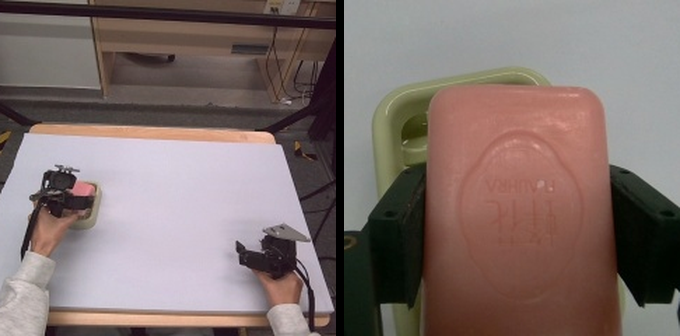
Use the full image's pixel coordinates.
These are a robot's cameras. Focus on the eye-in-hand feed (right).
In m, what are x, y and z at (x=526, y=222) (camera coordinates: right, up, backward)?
(0.004, -0.014, -0.079)

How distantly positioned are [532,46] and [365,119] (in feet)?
0.356

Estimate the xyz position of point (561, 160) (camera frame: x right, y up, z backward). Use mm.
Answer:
(13, 2, -83)

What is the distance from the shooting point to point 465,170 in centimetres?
8.0

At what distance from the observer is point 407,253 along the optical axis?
0.069 m

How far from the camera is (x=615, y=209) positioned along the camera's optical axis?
0.087 m

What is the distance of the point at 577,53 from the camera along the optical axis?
7.48 inches

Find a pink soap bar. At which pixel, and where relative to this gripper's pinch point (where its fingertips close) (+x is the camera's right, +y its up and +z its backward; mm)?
[518,210], offset (4, -3, 35)

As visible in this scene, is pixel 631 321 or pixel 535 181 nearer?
pixel 535 181

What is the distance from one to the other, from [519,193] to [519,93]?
0.094 feet

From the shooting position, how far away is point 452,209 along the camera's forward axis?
0.078m

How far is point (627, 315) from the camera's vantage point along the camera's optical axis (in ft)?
0.479

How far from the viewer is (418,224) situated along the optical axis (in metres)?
0.077

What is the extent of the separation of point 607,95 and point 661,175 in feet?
0.175

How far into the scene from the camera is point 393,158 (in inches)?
5.04

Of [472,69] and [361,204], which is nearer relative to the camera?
[361,204]

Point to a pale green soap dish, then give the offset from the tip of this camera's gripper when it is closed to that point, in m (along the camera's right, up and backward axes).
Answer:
(395,119), offset (-0.051, 0.030, -0.021)

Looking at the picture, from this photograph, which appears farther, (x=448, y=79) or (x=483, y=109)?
(x=448, y=79)

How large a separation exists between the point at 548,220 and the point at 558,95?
0.035 meters
